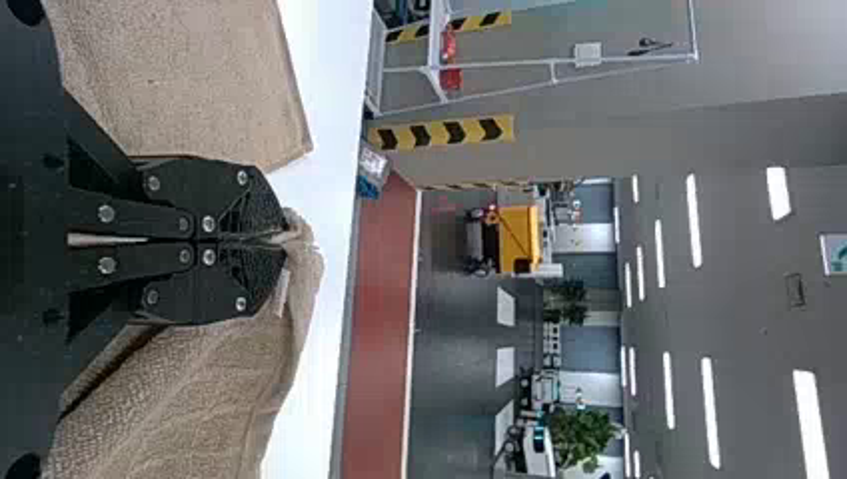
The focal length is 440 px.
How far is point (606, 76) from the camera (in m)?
2.019
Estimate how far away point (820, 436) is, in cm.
292.3
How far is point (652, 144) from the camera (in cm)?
222.4
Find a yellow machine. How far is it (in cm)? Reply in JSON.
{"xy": [504, 242], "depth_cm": 459.7}
